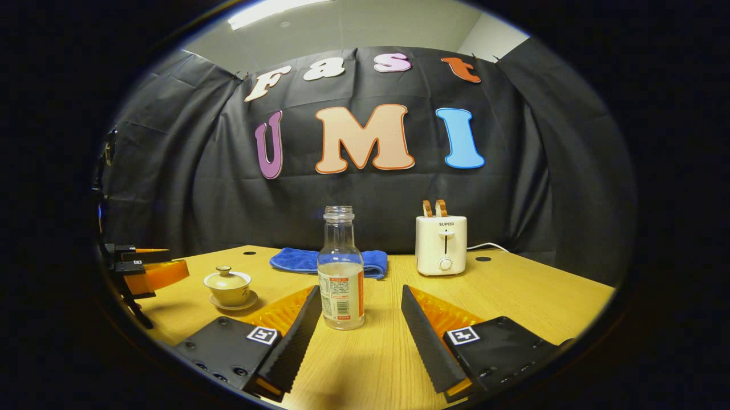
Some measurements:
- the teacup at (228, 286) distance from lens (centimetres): 20.2
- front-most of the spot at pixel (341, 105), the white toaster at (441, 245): white toaster at (441, 245)
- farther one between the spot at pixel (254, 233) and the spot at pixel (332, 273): spot at pixel (254, 233)
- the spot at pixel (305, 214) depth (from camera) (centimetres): 69.3
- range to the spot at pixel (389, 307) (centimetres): 26.8
